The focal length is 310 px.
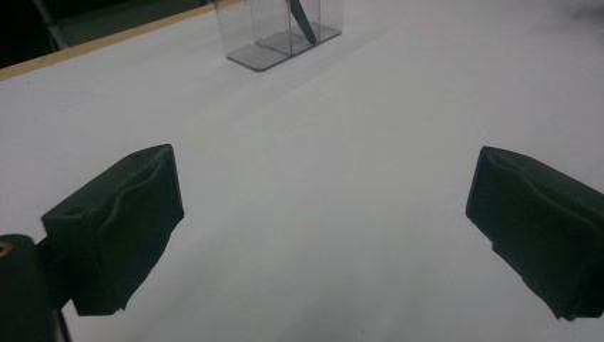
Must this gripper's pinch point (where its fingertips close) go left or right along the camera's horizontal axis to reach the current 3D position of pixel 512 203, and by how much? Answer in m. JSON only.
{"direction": "right", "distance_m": 0.046}

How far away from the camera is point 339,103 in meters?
0.25

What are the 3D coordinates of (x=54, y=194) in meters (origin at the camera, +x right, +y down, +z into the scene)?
(-0.155, 0.015, 0.192)

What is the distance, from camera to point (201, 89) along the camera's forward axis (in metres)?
0.28

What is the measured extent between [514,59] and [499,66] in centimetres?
2.6

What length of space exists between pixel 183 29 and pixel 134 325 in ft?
1.23

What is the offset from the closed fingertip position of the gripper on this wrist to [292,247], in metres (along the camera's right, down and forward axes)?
(-0.010, 0.043, 0.050)

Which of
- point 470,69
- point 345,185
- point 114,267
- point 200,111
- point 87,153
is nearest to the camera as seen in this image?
point 114,267

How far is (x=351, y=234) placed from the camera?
162 mm

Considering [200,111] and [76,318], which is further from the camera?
[200,111]

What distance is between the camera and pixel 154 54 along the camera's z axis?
1.137ft

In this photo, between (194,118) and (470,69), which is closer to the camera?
(194,118)

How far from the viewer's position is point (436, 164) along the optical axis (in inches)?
7.77

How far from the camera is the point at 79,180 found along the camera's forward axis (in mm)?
201

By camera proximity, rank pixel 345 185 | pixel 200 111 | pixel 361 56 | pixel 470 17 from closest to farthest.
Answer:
pixel 345 185 → pixel 200 111 → pixel 361 56 → pixel 470 17

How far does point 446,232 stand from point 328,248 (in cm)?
6.2

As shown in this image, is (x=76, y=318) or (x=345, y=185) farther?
(x=345, y=185)

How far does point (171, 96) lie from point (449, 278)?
0.26m

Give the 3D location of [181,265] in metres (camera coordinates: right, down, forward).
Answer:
(-0.060, 0.047, 0.153)

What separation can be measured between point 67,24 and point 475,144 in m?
1.73

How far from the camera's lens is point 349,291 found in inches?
5.49

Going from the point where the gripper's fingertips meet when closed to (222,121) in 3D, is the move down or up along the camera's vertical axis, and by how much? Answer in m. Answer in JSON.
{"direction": "up", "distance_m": 0.034}

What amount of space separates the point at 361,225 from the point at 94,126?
0.735ft

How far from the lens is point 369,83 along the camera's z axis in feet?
0.91

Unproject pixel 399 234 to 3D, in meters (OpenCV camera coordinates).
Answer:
(0.050, 0.033, 0.160)

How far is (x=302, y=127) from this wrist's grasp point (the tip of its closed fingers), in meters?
0.13

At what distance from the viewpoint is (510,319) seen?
0.418ft
